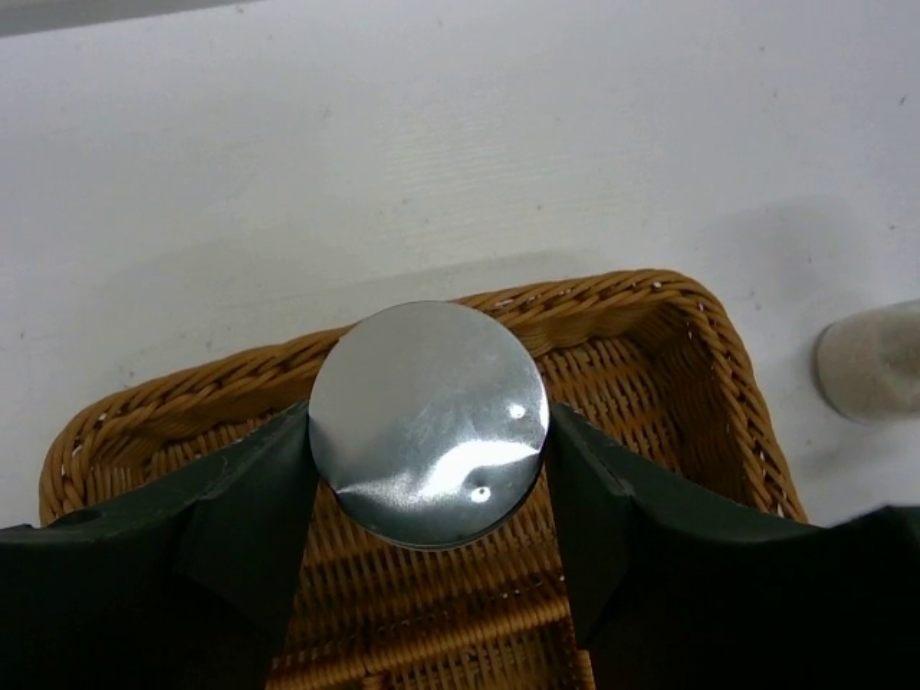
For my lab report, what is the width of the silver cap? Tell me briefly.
The width across the silver cap works out to 6 centimeters.

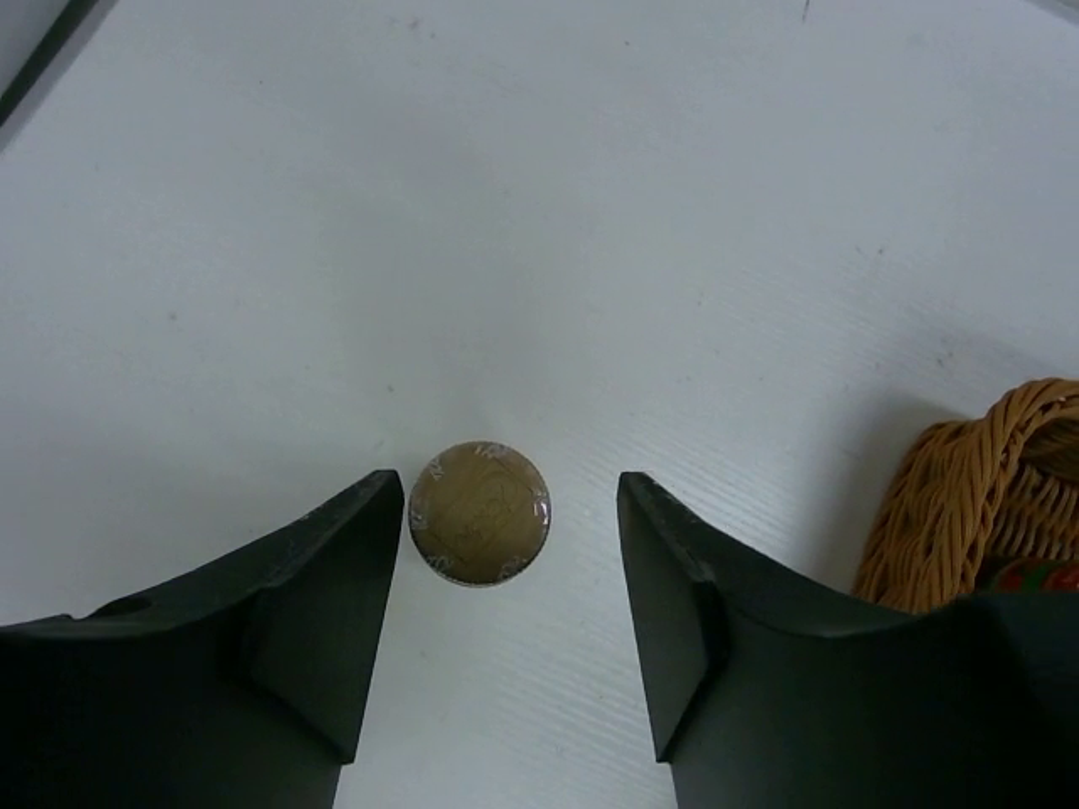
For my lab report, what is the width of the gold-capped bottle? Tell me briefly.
The width across the gold-capped bottle works out to 3 centimeters.

